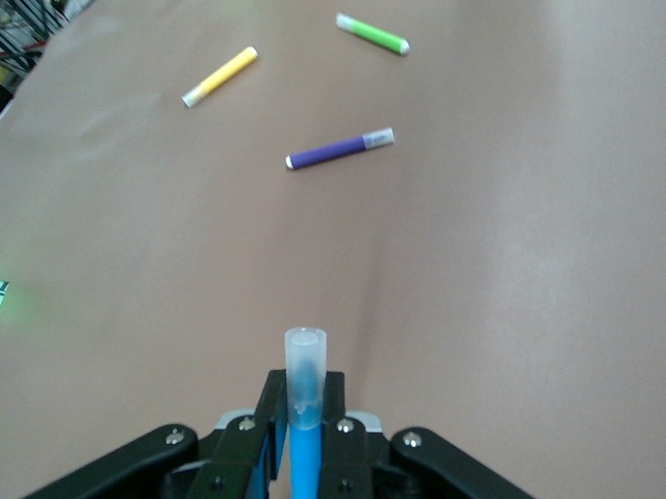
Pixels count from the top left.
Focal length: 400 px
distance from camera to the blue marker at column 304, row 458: 6 inches
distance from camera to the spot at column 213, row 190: 20 inches
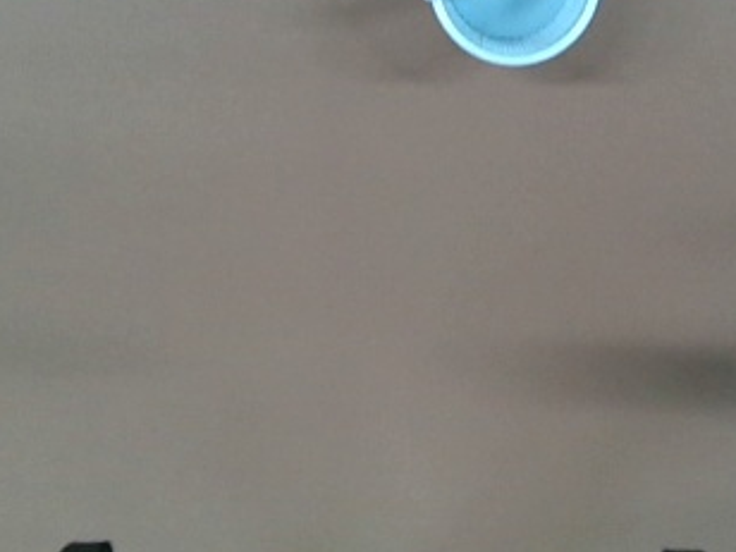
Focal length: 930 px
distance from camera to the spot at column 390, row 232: 25 inches
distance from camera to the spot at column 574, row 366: 25 inches
